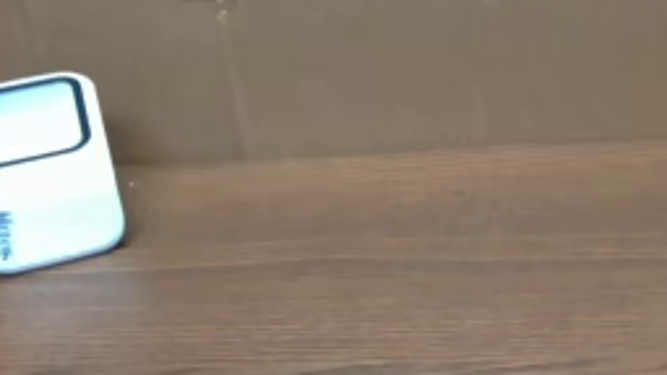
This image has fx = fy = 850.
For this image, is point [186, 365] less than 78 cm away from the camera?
Yep.
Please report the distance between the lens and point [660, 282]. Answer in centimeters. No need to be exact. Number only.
44
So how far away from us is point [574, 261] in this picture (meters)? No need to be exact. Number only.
0.47
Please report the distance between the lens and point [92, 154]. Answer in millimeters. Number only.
537
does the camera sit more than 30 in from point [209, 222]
Nope.
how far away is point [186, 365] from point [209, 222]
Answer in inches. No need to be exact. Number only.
6
